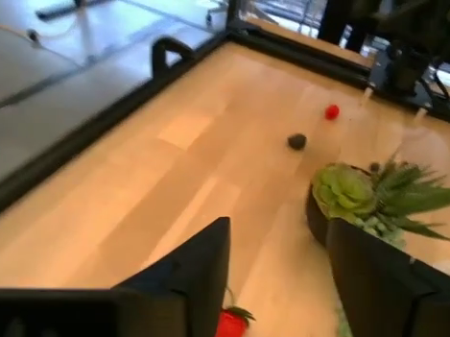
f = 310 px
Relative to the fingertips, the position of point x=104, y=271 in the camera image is lower.
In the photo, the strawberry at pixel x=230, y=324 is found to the left of the gripper.
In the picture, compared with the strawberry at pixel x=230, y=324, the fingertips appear higher.
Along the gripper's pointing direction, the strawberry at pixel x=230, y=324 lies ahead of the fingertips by 4.1 inches.
